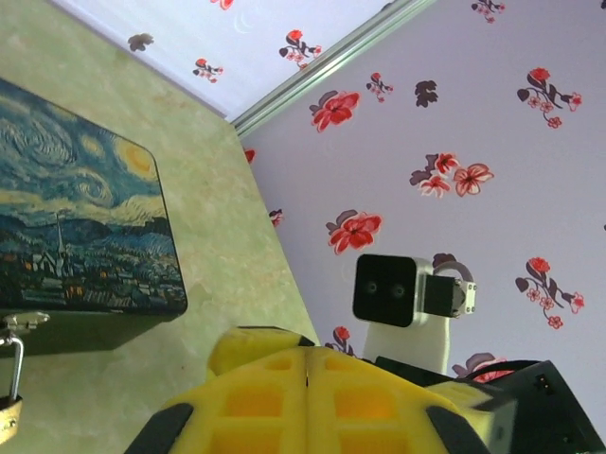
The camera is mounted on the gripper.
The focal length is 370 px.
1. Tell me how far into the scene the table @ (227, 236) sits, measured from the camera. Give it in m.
0.595 m
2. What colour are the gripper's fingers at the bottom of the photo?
Yellow
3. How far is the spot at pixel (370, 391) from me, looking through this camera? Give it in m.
0.071 m
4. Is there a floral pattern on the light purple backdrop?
Yes, it has printed flowers.
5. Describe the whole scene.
A box decorated with a swirling night-sky painting sits on a pale green, marbled surface, with a metal latch and a small padlock at its front. Behind it is a light purple backdrop printed with red flowers and dark leaves. Yellow gripper fingers reach in from the bottom, next to a small black and white device with two round lenses.
